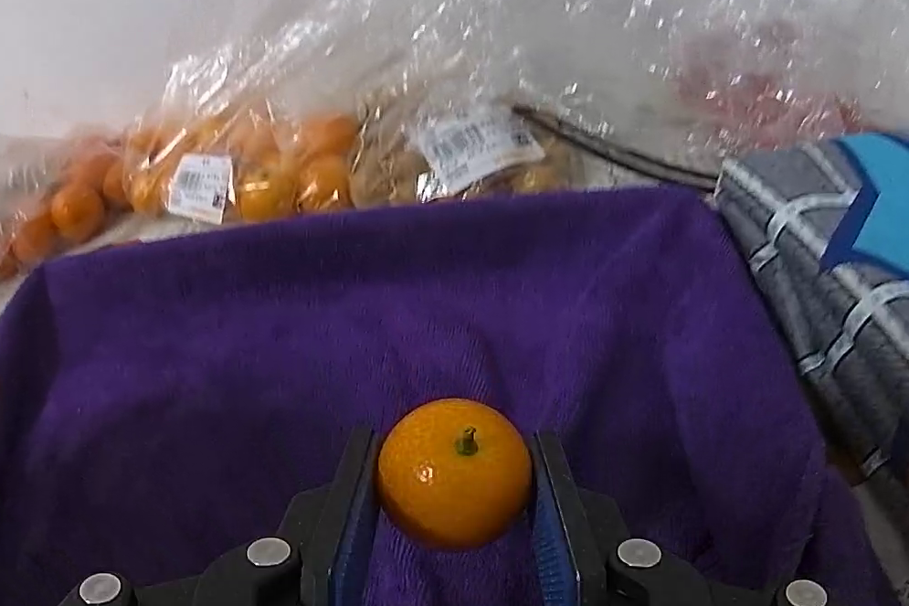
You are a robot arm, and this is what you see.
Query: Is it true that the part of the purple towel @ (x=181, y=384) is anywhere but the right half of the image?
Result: Yes
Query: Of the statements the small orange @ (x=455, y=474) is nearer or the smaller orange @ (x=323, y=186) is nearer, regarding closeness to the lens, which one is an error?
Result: The smaller orange is nearer
